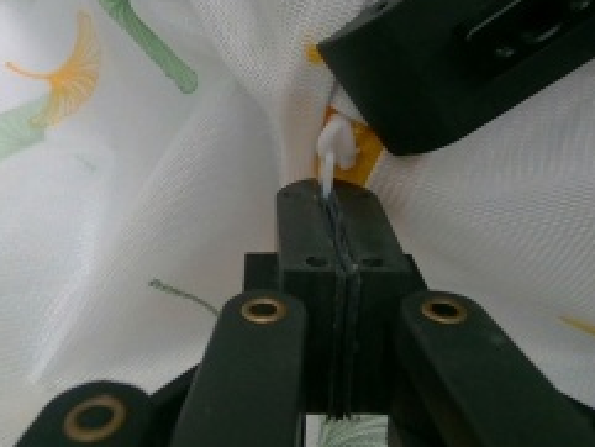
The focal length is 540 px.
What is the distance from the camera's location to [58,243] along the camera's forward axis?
0.574 ft

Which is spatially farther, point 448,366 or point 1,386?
point 1,386

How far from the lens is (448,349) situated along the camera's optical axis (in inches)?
2.44

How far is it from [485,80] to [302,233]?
0.036 metres

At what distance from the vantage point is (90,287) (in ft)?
0.523

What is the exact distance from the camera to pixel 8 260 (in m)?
0.170

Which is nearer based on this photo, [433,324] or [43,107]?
[433,324]

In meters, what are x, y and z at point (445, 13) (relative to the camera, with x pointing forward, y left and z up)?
(0.078, -0.022, 0.031)

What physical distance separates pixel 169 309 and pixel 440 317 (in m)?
0.100

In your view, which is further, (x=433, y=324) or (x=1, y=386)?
(x=1, y=386)

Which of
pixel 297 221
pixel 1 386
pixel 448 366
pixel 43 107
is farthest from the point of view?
pixel 43 107

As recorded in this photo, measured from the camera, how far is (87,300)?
0.158 m

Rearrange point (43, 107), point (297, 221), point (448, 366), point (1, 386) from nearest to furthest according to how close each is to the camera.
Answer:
point (448, 366), point (297, 221), point (1, 386), point (43, 107)

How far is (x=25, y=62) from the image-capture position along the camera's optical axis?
238mm

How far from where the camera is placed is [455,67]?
3.20 inches

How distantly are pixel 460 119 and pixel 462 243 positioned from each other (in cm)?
2.6

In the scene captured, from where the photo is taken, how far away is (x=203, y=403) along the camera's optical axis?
5.3 cm

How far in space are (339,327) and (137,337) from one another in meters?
0.094

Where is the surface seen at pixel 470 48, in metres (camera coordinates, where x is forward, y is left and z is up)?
(0.079, -0.025, 0.026)

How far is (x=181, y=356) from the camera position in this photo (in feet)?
0.490

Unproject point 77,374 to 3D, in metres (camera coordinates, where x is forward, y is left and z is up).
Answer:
(0.147, 0.061, -0.042)

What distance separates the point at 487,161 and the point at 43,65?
8.57 inches

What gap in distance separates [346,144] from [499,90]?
27 millimetres
